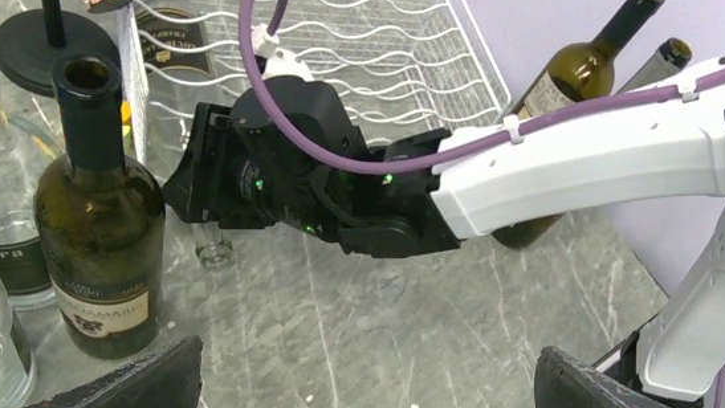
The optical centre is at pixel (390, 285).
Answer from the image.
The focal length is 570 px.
Along the camera's axes (x right, y down, z forward), how many millimetres is the bottle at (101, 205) from the gripper's fingertips in x, in y, and in z? Make each value positive if it lies on that axis's positive side of the fingertips. (-160, -63, 178)
Starting at the gripper's fingertips, how far do you go along each camera axis (x right, y down, z forward) to get to the dark label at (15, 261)? Answer in millimetres as x, y, z. (-264, -35, 259)
